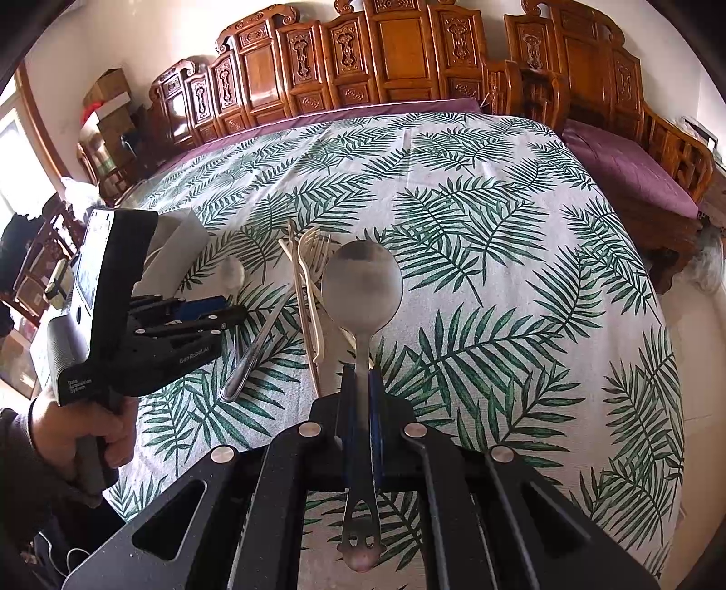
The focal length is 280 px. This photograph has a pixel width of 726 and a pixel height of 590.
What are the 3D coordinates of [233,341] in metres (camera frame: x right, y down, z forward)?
(-0.116, 0.031, 0.235)

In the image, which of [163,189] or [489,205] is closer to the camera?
[489,205]

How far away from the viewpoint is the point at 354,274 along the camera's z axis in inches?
5.70

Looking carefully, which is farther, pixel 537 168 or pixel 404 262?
pixel 537 168

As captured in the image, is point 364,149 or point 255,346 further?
point 364,149

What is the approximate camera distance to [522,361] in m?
0.17

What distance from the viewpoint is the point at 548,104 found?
0.48 metres

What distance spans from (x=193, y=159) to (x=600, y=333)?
3.361 ft

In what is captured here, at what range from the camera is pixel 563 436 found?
0.14 meters

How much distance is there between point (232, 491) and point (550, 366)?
204 millimetres

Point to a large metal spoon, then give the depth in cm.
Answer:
(362,282), 14.3 cm

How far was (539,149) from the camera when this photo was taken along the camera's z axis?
1.164ft

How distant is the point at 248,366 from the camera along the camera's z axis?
216 millimetres

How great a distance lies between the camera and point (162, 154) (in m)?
1.37

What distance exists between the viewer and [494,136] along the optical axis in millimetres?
393

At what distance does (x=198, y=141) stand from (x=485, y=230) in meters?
1.81

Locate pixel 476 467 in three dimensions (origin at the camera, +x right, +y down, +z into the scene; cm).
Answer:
(3.4, 4.7, 6.7)

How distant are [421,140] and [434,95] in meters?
0.80
